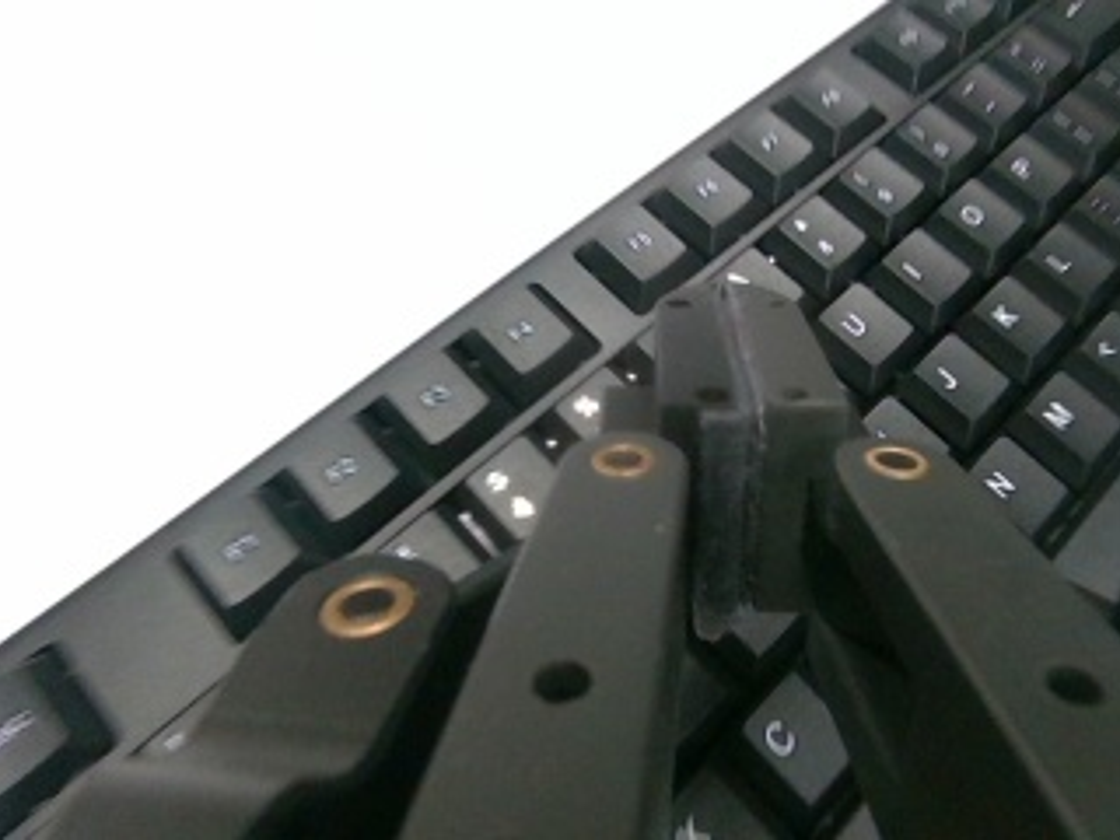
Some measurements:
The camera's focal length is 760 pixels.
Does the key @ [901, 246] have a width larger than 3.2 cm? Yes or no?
No.

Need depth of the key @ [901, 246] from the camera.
14.7 cm.

